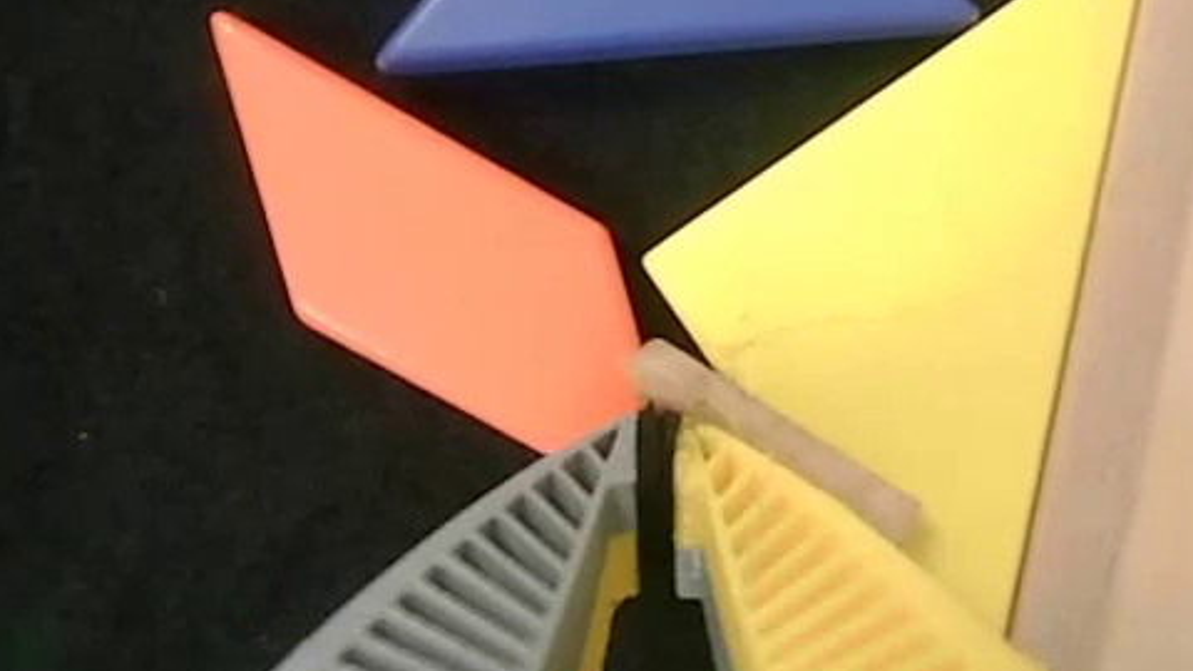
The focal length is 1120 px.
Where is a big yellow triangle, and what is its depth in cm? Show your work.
Pixel: (883, 284)
Edge pixels: (722, 201), (1078, 274)
Apparent span = sqrt((1078 - 722)**2 + (274 - 201)**2) = 363 px
Real span ~ 4.5 cm
Depth = focal length * real span / apparent span = 1120 * 4.5 / 363 = 13.9 cm
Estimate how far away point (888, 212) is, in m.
0.14
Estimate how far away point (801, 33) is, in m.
0.13
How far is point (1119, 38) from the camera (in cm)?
13.8
